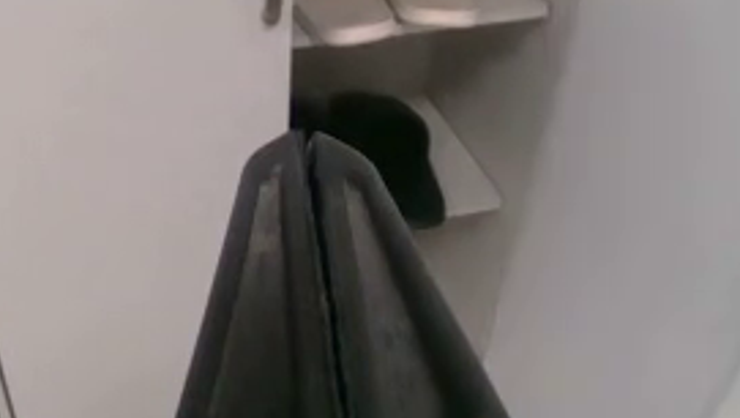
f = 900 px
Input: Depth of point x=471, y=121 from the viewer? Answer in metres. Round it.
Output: About 0.88 metres
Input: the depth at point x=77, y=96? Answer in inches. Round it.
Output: About 22 inches
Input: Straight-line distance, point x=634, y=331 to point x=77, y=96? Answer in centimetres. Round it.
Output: About 45 centimetres
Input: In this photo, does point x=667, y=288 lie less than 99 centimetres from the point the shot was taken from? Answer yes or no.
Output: Yes
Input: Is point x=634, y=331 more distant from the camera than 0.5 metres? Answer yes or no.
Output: Yes
